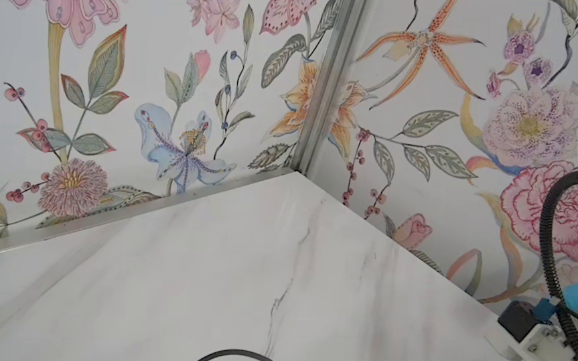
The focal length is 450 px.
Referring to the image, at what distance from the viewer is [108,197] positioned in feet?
1.995

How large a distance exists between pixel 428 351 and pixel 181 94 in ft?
1.479

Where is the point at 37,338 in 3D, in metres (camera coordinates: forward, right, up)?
(0.391, -0.237, -0.139)

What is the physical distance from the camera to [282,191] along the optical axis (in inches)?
30.63

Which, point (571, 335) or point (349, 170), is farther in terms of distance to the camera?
point (349, 170)

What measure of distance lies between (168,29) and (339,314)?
39.2 cm

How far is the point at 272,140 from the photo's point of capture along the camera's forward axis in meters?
0.841

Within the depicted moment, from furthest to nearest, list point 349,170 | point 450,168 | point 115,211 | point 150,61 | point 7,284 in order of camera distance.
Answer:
point 349,170 → point 450,168 → point 115,211 → point 150,61 → point 7,284

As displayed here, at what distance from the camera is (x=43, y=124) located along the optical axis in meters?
0.494

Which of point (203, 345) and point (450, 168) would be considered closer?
point (203, 345)

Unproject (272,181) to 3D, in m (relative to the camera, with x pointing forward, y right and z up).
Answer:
(0.798, -0.034, -0.004)

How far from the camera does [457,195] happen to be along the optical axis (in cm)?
75.3

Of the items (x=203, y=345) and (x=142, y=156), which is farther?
(x=142, y=156)

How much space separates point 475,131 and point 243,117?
0.359 metres

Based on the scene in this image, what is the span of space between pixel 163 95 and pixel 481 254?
1.759 feet

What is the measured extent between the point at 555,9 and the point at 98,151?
615 millimetres

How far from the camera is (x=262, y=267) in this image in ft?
1.930

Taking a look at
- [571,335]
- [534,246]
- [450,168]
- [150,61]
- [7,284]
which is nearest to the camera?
[571,335]

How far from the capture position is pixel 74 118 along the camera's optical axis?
52.0 centimetres

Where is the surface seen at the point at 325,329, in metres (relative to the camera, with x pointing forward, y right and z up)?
(0.529, 0.041, -0.167)

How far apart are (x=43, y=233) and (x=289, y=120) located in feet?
1.534

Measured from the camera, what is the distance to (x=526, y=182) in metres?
0.689

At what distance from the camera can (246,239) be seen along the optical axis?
62.7 cm
